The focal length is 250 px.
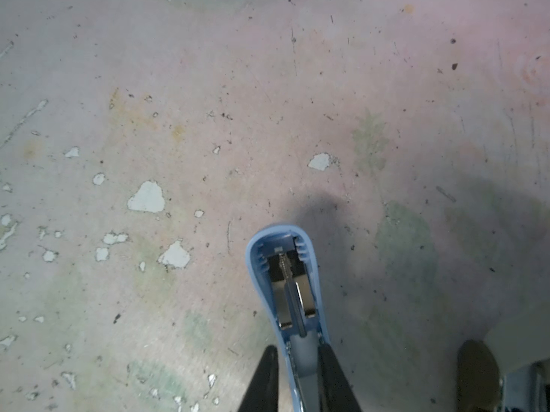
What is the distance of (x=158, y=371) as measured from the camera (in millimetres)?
137

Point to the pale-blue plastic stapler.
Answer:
(288, 289)

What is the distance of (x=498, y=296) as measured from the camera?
0.405 feet

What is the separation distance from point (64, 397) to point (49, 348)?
2.5cm

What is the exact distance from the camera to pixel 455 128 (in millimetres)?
139

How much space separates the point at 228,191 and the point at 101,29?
0.130 meters

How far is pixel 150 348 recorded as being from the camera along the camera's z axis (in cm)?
13.9

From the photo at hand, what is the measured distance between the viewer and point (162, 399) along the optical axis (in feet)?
0.440

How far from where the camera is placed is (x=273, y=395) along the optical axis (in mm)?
72

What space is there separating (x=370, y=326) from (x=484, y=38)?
0.172 m

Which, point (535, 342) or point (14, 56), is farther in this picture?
point (14, 56)

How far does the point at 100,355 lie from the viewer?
0.141m

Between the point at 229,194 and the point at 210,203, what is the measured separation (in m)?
0.012

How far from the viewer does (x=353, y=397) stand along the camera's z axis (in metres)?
0.066

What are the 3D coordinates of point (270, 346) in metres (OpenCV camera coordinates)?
(-0.001, 0.048, 0.091)

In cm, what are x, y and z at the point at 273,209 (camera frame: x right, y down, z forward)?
(0.0, 0.2, 14.3)

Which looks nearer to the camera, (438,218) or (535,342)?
(535,342)

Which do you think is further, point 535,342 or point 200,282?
point 200,282
